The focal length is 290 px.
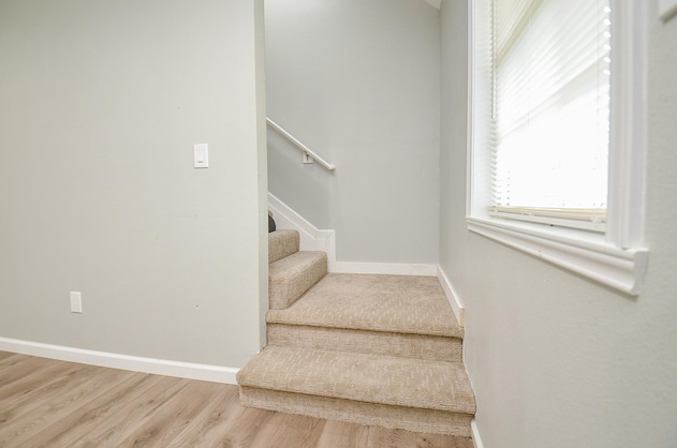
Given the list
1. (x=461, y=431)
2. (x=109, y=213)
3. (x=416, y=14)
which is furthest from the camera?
(x=416, y=14)

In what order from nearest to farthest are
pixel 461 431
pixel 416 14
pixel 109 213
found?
1. pixel 461 431
2. pixel 109 213
3. pixel 416 14

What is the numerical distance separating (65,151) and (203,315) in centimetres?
126

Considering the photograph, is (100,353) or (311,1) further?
(311,1)

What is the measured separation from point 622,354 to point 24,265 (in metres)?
2.73

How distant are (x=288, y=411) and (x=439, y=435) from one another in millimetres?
639

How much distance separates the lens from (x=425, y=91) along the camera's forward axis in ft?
7.31

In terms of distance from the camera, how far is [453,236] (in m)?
1.60

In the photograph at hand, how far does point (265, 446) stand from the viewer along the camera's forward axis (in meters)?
1.09

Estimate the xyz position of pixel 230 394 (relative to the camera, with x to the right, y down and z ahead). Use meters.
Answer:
(-0.53, 0.83, 1.40)

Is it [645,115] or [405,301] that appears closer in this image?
[645,115]

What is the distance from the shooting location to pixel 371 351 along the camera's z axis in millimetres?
1436

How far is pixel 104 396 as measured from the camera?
1403mm

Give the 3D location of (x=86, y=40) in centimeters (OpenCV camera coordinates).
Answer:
(-141, -103, 160)

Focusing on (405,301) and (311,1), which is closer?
(405,301)

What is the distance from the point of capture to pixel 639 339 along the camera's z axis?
338 millimetres

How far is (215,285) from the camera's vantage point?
4.91ft

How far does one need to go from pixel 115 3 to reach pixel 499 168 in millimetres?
2107

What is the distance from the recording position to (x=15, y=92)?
1.75 m

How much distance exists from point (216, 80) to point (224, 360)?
143 cm

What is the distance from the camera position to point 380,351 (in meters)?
1.43

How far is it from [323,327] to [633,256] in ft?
4.26

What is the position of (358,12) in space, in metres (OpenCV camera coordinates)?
(0.16, -1.68, 2.29)
